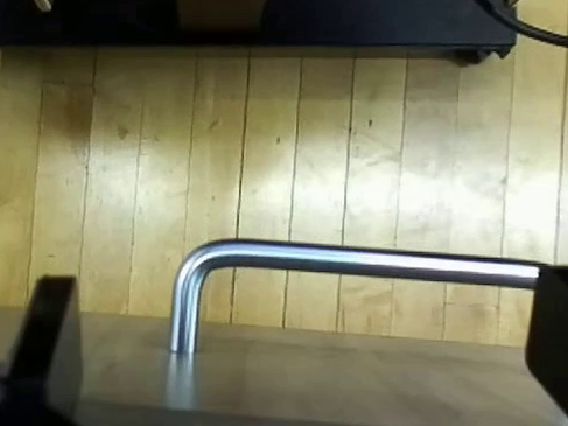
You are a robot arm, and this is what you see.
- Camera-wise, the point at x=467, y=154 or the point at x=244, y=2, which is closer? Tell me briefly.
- The point at x=244, y=2, by the look of it.
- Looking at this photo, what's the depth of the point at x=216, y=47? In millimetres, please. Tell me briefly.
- About 892 mm.
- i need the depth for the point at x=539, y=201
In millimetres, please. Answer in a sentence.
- The camera is 970 mm from the point at x=539, y=201.
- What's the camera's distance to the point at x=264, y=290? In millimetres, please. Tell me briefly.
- Maybe 924 mm.
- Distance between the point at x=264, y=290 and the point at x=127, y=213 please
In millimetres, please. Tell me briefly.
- Roughly 170 mm.
